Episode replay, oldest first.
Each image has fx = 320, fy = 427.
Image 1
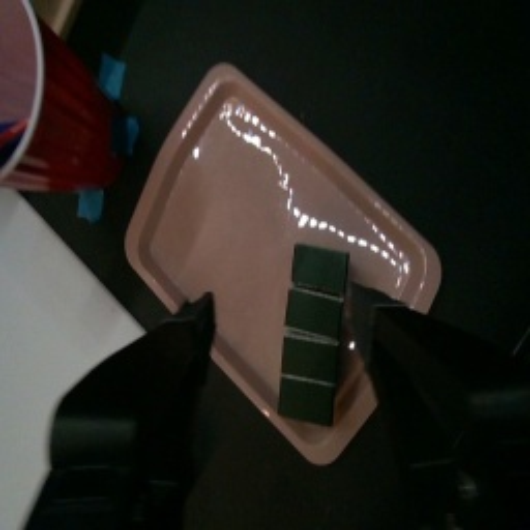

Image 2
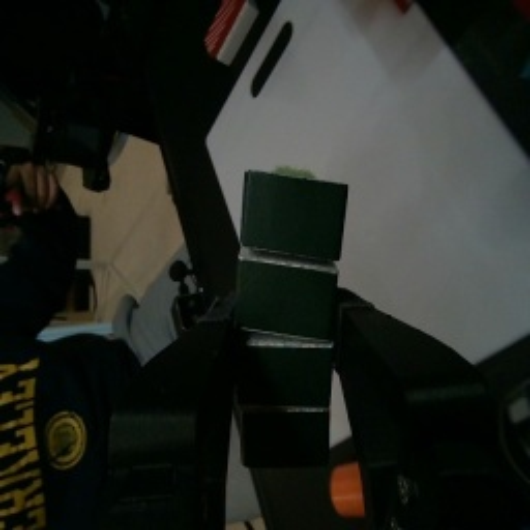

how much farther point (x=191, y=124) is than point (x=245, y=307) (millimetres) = 405
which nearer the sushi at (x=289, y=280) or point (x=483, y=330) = sushi at (x=289, y=280)
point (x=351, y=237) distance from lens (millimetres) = 325
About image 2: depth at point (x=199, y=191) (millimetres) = 506
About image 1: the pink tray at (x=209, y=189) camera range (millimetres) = 271
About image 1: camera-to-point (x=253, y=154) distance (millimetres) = 265
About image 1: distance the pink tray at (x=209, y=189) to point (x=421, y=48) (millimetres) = 184
